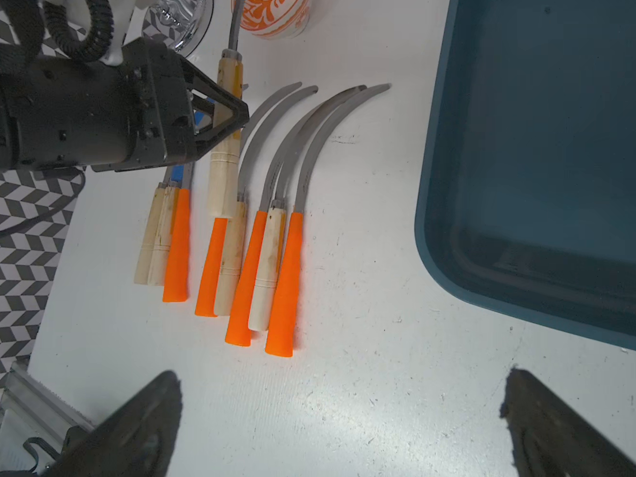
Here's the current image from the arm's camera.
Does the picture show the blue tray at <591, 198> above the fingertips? yes
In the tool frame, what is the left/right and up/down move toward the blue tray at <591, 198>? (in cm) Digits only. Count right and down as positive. 21.2, 2.6
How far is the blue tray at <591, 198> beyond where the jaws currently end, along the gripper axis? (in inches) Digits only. 6.5
